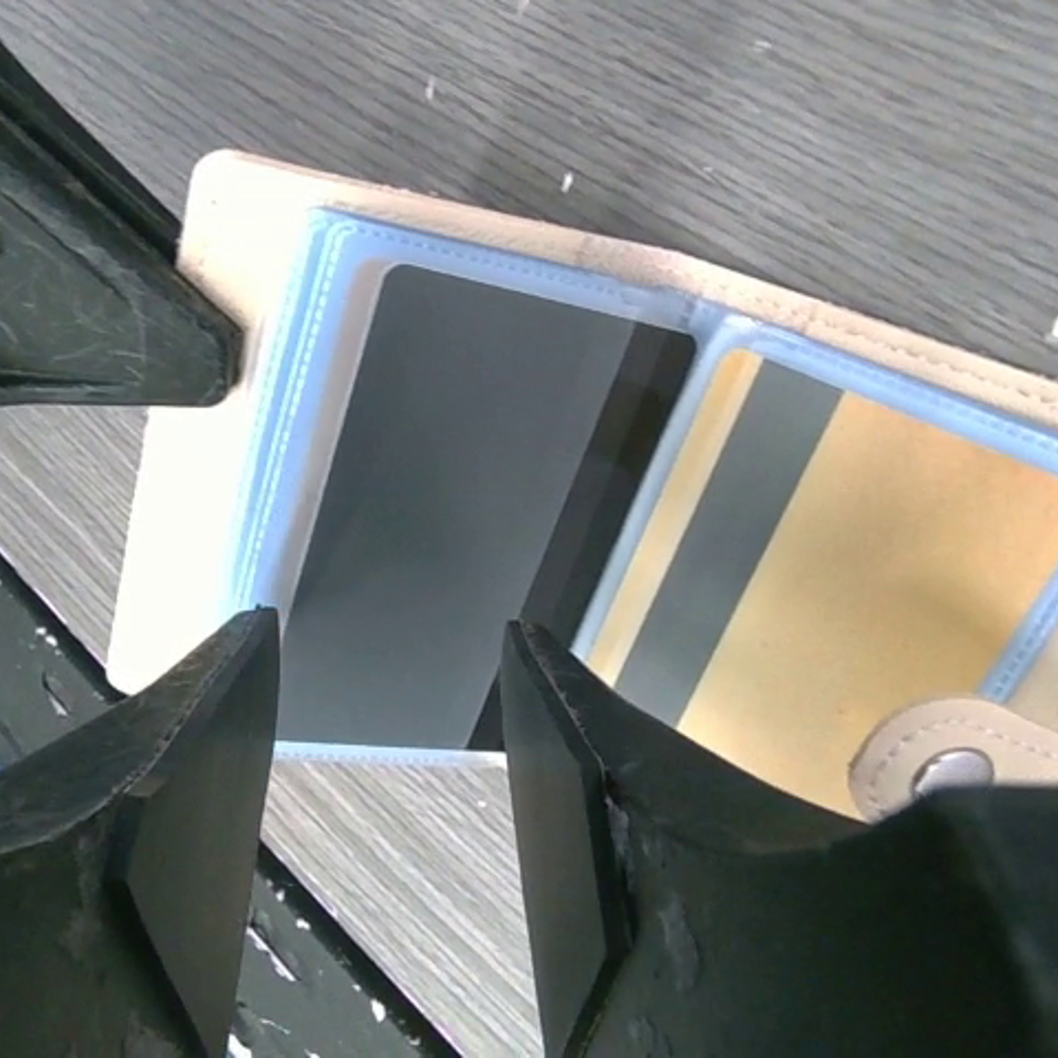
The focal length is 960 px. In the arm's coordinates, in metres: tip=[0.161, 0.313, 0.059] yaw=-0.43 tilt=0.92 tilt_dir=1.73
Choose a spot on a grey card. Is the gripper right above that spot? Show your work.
Grey card: at (450, 488)
Going straight down, the gripper lands at: (409, 630)
Gap right in the picture ~ 0.008 m
Gap up in the picture ~ 0.023 m
Picture right, in the arm's axes = (cos(yaw), sin(yaw)) = (cos(-0.43), sin(-0.43)) = (0.909, -0.417)
Picture up, in the arm's axes = (-sin(yaw), cos(yaw)) = (0.417, 0.909)
Move = gap right * picture right + gap up * picture up = 0.008 * (0.909, -0.417) + 0.023 * (0.417, 0.909) = (0.017, 0.018) m
Goal = tip + move = (0.161, 0.313) + (0.017, 0.018) = (0.178, 0.331) m
Length of the move = sqrt(0.017**2 + 0.018**2) = 0.025 m
Lined up (within 0.02 m)? 0.025 >= 0.02, so no
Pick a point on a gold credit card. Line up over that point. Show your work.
Gold credit card: at (891, 563)
Going straight down, the gripper lands at: (409, 630)
Gap right in the picture ~ 0.065 m
Gap up in the picture ~ 0.013 m
Picture right, in the arm's axes = (cos(yaw), sin(yaw)) = (cos(-0.43), sin(-0.43)) = (0.909, -0.417)
Picture up, in the arm's axes = (-sin(yaw), cos(yaw)) = (0.417, 0.909)
Move = gap right * picture right + gap up * picture up = 0.065 * (0.909, -0.417) + 0.013 * (0.417, 0.909) = (0.065, -0.015) m
Goal = tip + move = (0.161, 0.313) + (0.065, -0.015) = (0.226, 0.298) m
Length of the move = sqrt(0.065**2 + (-0.015)**2) = 0.067 m
Lined up before moving (within 0.02 m)? 0.067 >= 0.02, so no
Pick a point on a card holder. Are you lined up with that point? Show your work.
Card holder: at (219, 289)
Going straight down, the gripper lands at: (409, 630)
Gap right in the picture ~ -0.013 m
Gap up in the picture ~ 0.052 m
Picture right, in the arm's axes = (cos(yaw), sin(yaw)) = (cos(-0.43), sin(-0.43)) = (0.909, -0.417)
Picture up, in the arm's axes = (-sin(yaw), cos(yaw)) = (0.417, 0.909)
Move = gap right * picture right + gap up * picture up = -0.013 * (0.909, -0.417) + 0.052 * (0.417, 0.909) = (0.010, 0.053) m
Goal = tip + move = (0.161, 0.313) + (0.010, 0.053) = (0.171, 0.366) m
Length of the move = sqrt(0.010**2 + 0.053**2) = 0.054 m
Lined up (within 0.02 m)? 0.054 >= 0.02, so no
